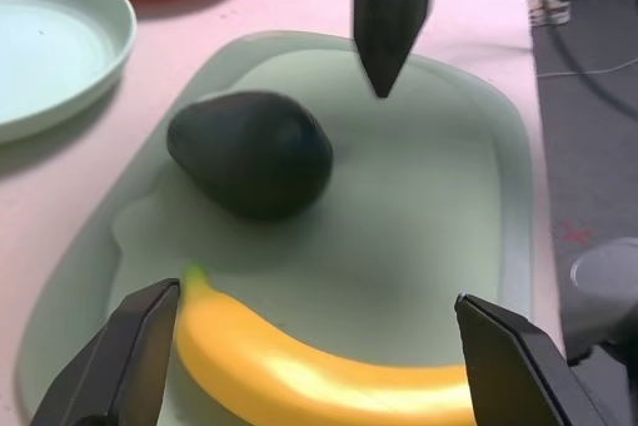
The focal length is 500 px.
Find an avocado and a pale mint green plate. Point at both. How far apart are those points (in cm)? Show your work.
Avocado: pixel (250, 148), depth ≈ 22.5 cm
Pale mint green plate: pixel (420, 221), depth ≈ 26.6 cm
Offset across the image ≈ 9.3 cm
Depth offset = 26.6 − 22.5 = 4.1 cm
Total distance = √(offset across the image² + depth offset²) = √(9.3² + 4.1²) = 10.2 cm
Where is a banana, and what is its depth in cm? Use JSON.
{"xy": [334, 405], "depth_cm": 17.7}
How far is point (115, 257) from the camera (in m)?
0.24
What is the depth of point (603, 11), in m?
2.16
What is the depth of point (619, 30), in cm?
206.1
